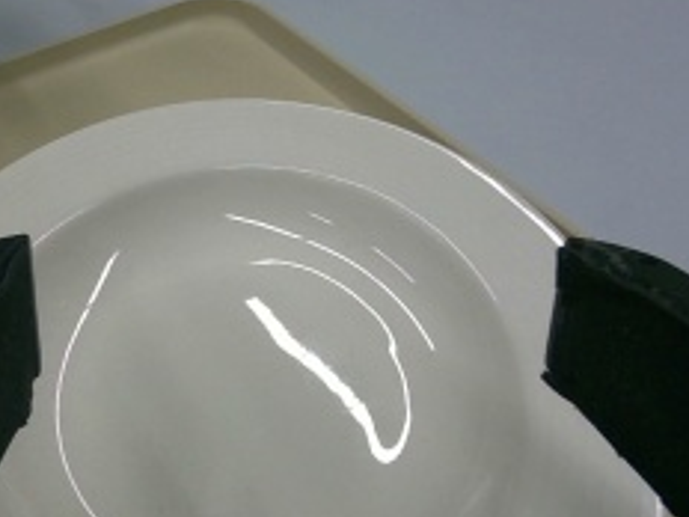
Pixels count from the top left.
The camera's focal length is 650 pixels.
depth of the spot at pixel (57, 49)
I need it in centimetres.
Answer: Close to 29.6 centimetres.
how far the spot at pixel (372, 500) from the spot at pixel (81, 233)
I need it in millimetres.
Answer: Best guess: 125 millimetres.
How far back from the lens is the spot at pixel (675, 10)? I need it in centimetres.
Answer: I'd say 39.3 centimetres.
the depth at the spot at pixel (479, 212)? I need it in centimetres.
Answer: It's about 22.1 centimetres away.
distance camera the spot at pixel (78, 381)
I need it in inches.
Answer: About 7.8 inches from the camera.
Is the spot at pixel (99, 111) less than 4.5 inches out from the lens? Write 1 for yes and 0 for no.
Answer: 0
